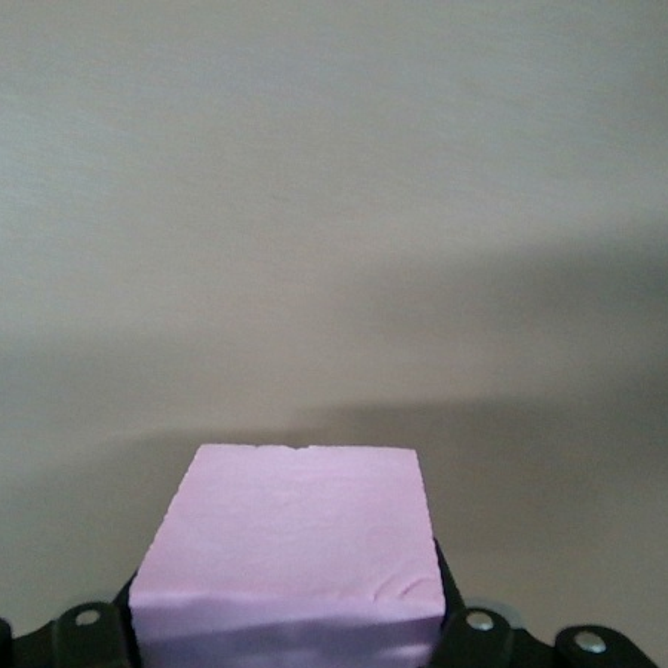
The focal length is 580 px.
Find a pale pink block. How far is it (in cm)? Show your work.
Position in the image: (287, 593)
Edges: (135, 578), (440, 578)
Size in the image = 440 - 135 = 305 px
Actual size ≈ 6.1 cm
Distance from the camera = focal length * actual size / size in the image = 580 * 6.1 / 305 = 11.6 cm
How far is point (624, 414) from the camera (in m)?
0.240
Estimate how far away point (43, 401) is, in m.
0.220
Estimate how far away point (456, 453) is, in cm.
23.7
